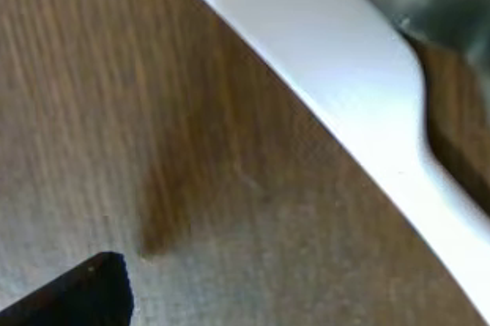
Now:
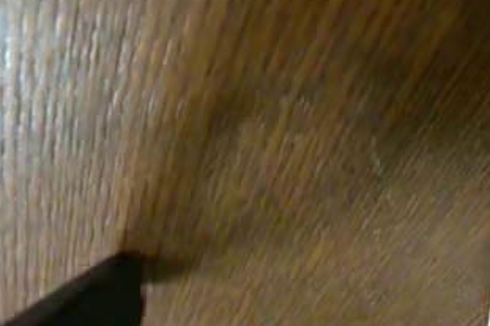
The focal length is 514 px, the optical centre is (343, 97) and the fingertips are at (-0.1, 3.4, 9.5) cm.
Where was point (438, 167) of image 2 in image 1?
[304, 169]
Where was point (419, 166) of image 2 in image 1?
[288, 174]
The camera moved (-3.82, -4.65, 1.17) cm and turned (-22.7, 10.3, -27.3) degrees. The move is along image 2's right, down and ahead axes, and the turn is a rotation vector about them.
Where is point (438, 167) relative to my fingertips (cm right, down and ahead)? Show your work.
In image 1: (304, 169)
Lens distortion: small
Without the rotation = (304, 169) rotated by (22.7, -10.3, 27.3) degrees = (228, -83)
Parallax in y = -83 - 167 = -250 px
Pixels from centre = -83 - 97 = -180 px
Depth = (focal length * move down - pixels from centre * move ahead) / parallax = (514 * (-4.65) - (-180) * 1.17) / (-250) = (-2390.1 - (-210.6)) / (-250) = -2179.5 / (-250) = 8.7 cm
Right of the camera = (x - centre x) * depth / focal length = (438 - 343) * 8.7 / 514 = 1.6 cm
Down from the camera = (y - centre y) * depth / focal length = (167 - 97) * 8.7 / 514 = 1.2 cm
From the fingertips = (right, down, depth) - fingertips = (1.6, 1.2, 8.7) - (-0.1, 3.4, 9.5) = (1.7, -2.2, -0.8) cm
If I closed now, would that point be between the fingertips? no
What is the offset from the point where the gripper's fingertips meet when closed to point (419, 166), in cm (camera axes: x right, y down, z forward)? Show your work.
In image 1: (288, 174)
Lens distortion: small
Without the rotation = (288, 174) rotated by (22.7, -10.3, 27.3) degrees = (209, -87)
Parallax in y = -87 - 166 = -253 px
Pixels from centre = -87 - 97 = -184 px
Depth = (focal length * move down - pixels from centre * move ahead) / parallax = (514 * (-4.65) - (-184) * 1.17) / (-253) = (-2390.1 - (-215.28)) / (-253) = -2174.82 / (-253) = 8.6 cm
Right of the camera = (x - centre x) * depth / focal length = (419 - 343) * 8.6 / 514 = 1.3 cm
Down from the camera = (y - centre y) * depth / focal length = (166 - 97) * 8.6 / 514 = 1.2 cm
From the fingertips = (right, down, depth) - fingertips = (1.3, 1.2, 8.6) - (-0.1, 3.4, 9.5) = (1.4, -2.2, -0.9) cm
If I closed now, would that point be between the fingertips? no
